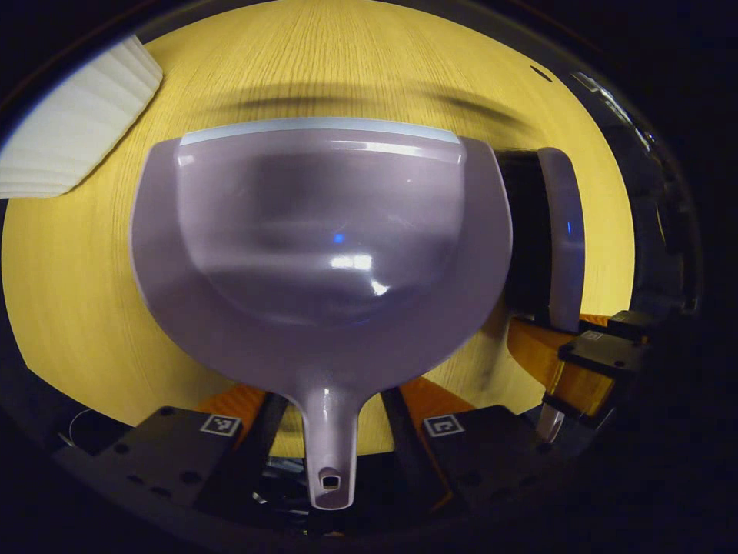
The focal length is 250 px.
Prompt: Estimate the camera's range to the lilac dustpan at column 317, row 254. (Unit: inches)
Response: I'd say 5.8 in.

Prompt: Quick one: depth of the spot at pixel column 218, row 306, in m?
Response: Looks like 0.130 m.

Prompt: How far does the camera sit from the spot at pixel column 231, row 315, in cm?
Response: About 13.3 cm.

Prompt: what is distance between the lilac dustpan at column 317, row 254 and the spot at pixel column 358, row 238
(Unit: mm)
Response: The distance is about 27 mm.

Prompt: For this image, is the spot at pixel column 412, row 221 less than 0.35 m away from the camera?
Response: Yes.

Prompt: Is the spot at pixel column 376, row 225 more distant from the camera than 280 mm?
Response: No.

